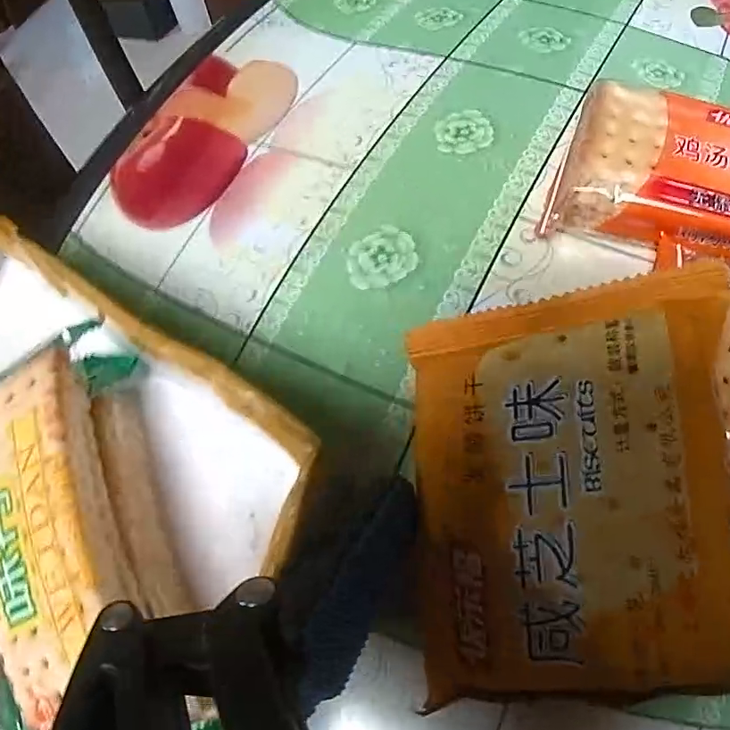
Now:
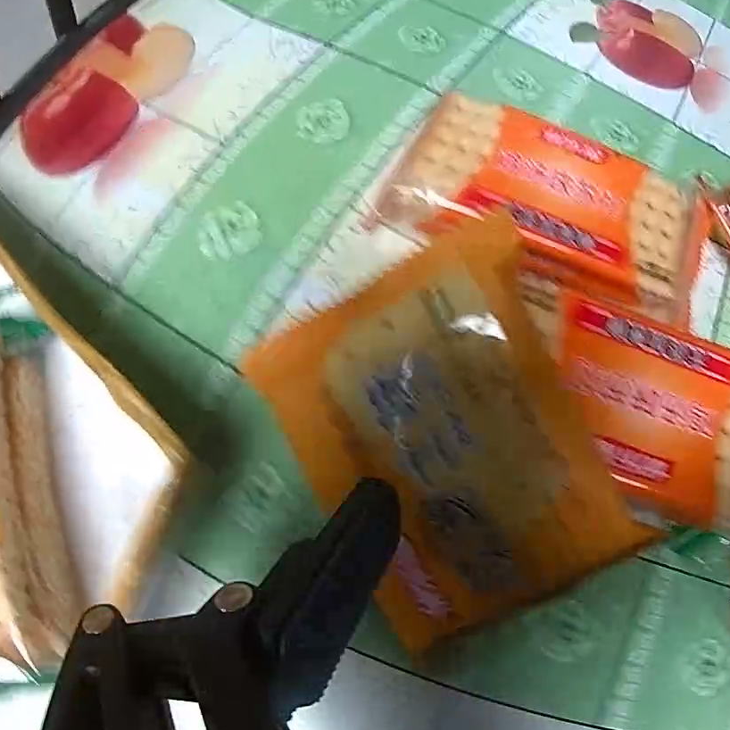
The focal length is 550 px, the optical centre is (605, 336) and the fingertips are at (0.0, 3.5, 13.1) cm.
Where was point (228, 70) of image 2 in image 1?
[342, 96]
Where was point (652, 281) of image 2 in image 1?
out of view
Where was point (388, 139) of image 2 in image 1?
[541, 142]
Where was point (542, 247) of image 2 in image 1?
out of view
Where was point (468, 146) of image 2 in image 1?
[639, 137]
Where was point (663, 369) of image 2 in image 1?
out of view
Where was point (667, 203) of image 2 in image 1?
out of view
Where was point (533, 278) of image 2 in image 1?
out of view
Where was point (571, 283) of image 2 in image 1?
out of view
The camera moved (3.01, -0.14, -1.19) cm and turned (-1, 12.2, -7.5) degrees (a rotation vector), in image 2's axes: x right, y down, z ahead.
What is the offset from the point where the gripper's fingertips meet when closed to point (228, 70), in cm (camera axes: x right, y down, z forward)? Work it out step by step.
Match in image 1: (342, 96)
Lens distortion: too large to triangulate
Depth ≈ 16.5 cm
Right of the camera ≈ -15.3 cm
Down from the camera ≈ -10.8 cm
From the fingertips = (right, down, depth) - fingertips = (-15.3, -10.8, 16.5) - (0.0, 3.5, 13.1) = (-15.3, -14.3, 3.4) cm
Between the fingers? no
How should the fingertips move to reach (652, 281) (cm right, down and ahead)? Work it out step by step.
Match in image 1: out of view, so can't triangulate
Depth ≈ 18.1 cm
Right of the camera = (x - centre x) * depth / focal length = (652 - 605) * 18.1 / 550 = 1.5 cm
Down from the camera = (y - centre y) * depth / focal length = (281 - 336) * 18.1 / 550 = -1.8 cm
From the fingertips = (right, down, depth) - fingertips = (1.5, -1.8, 18.1) - (0.0, 3.5, 13.1) = (1.5, -5.3, 5.0) cm
Between the fingers? no
